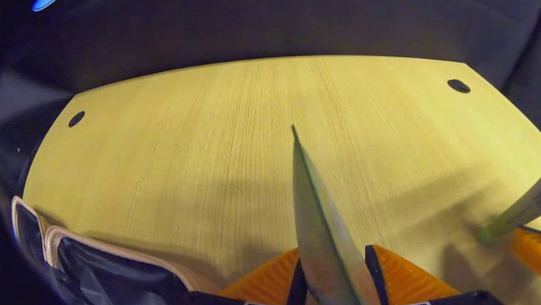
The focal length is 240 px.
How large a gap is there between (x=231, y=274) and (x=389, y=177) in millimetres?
211

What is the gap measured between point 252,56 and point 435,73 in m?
0.398

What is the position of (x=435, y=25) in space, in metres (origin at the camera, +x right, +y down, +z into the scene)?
(0.322, -0.310, 0.324)

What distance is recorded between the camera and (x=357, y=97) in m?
0.346

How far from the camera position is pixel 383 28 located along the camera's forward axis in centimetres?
35.7

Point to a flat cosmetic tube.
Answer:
(329,255)

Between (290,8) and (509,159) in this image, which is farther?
(290,8)

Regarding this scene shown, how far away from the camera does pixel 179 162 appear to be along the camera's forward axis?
30.0cm

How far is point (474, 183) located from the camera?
0.208 meters

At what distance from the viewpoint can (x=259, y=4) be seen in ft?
1.056

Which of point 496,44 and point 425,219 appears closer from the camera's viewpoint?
point 425,219

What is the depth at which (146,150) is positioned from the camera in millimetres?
324

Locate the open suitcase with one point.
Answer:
(92, 273)

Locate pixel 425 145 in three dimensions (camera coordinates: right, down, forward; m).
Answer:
(0.205, -0.009, 0.262)

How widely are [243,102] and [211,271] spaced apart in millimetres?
278

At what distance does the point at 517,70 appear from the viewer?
0.364 metres

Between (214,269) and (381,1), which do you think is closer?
(214,269)

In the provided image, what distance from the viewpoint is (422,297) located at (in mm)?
65

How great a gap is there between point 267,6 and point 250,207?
0.354m
